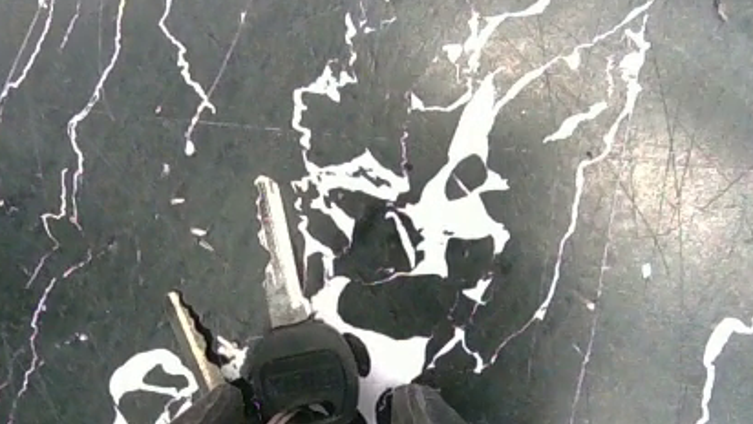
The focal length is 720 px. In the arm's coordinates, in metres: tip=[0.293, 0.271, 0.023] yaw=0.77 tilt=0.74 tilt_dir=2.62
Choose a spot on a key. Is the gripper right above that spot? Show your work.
Key: pixel (302, 366)
Spot straight below the gripper: (315, 398)
Gap right in the picture ≈ -0.002 m
Gap up in the picture ≈ 0.006 m
Picture right, in the arm's axes = (cos(yaw), sin(yaw)) = (cos(0.77), sin(0.77)) = (0.718, 0.696)
Picture up, in the arm's axes = (-sin(yaw), cos(yaw)) = (-0.696, 0.718)
Move = gap right × picture right + gap up × picture up = -0.002 × (0.718, 0.696) + 0.006 × (-0.696, 0.718) = (-0.006, 0.003) m
New position = tip + move = (0.293, 0.271) + (-0.006, 0.003) = (0.287, 0.274) m
Length of the move = √((-0.006)² + 0.003²) = 0.007 m
Lined up (within 0.02 m)? 0.007 < 0.02, so yes
